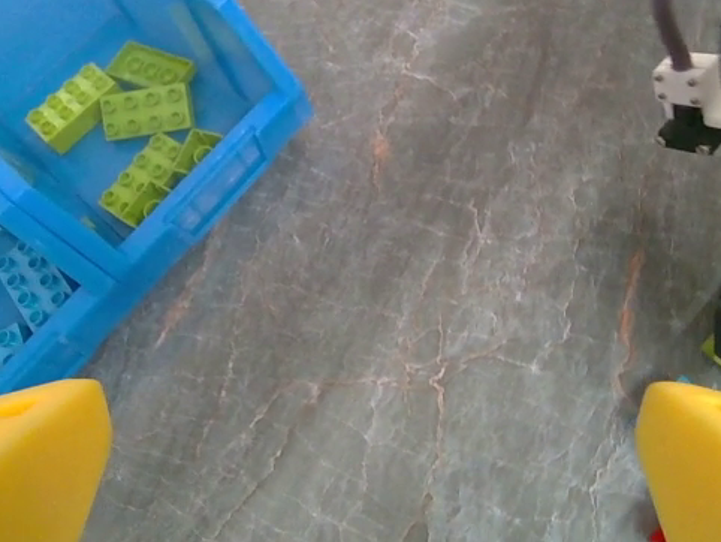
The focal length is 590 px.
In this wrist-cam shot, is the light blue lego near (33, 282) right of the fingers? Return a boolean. false
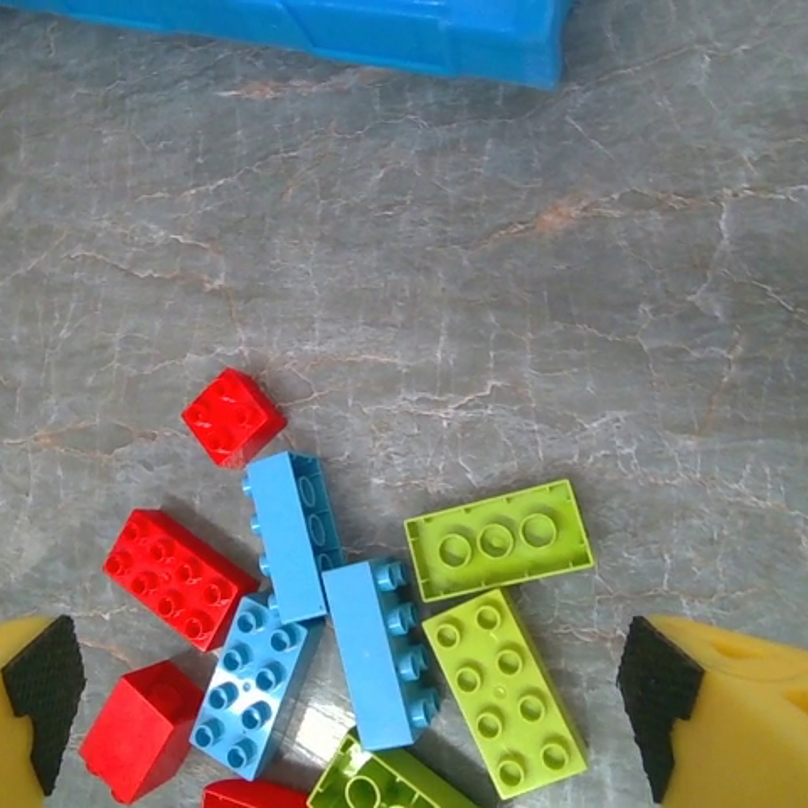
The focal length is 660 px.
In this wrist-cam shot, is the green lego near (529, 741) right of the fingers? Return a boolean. true
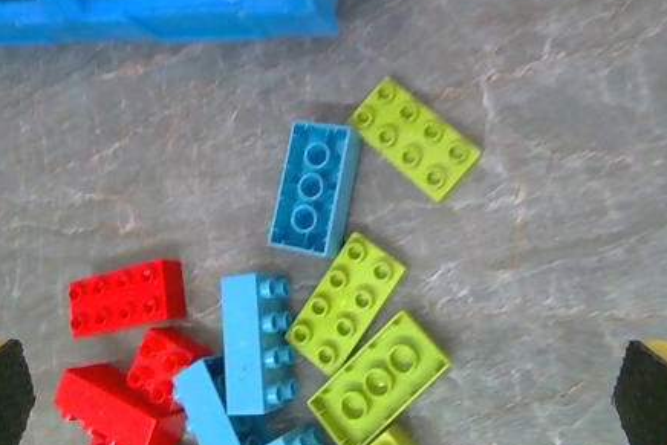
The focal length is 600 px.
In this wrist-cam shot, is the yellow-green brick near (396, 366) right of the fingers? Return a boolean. true
